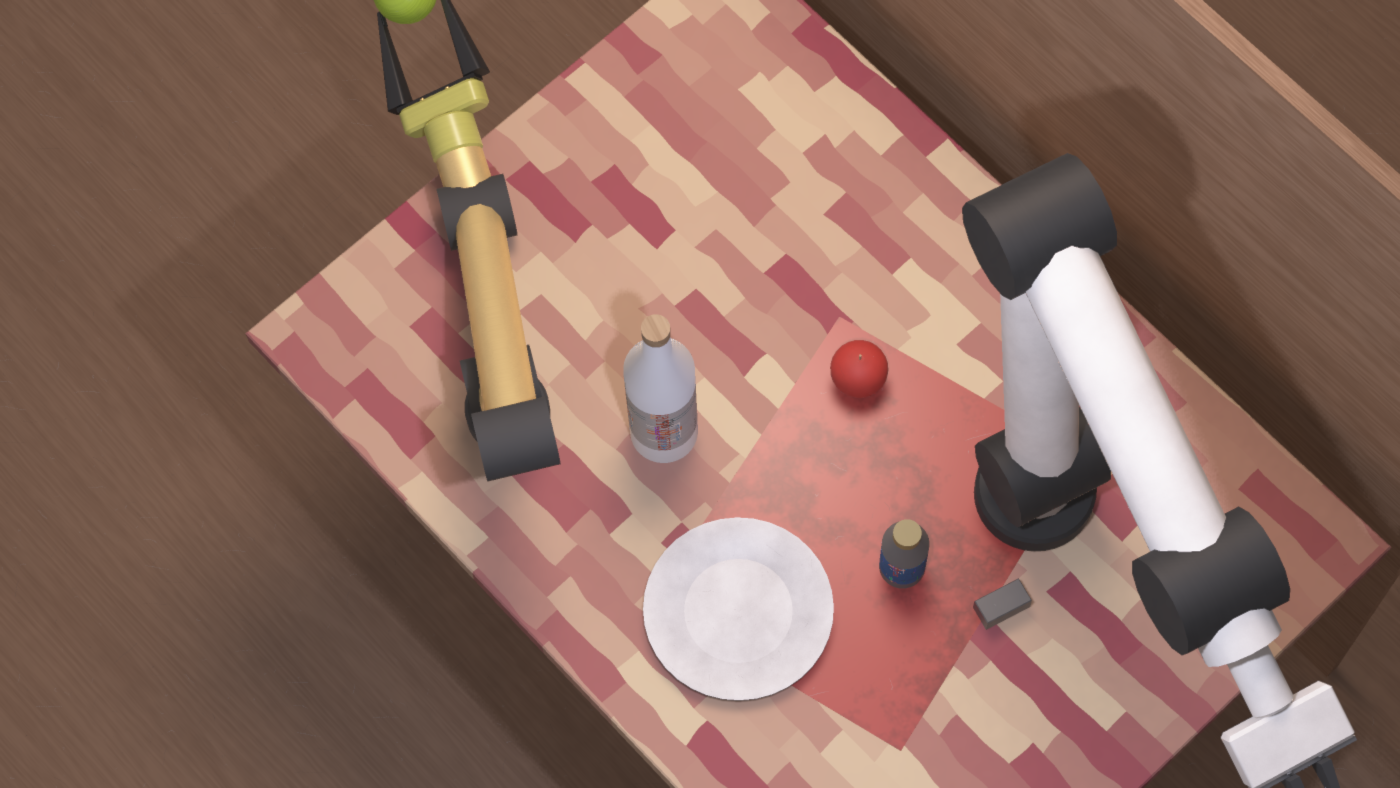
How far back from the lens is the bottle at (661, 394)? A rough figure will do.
10 ft
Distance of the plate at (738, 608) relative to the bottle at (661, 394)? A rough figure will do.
1 ft
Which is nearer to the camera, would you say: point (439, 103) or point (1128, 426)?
Point (1128, 426)
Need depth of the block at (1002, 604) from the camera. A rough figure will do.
10 ft
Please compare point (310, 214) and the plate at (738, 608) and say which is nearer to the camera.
The plate at (738, 608)
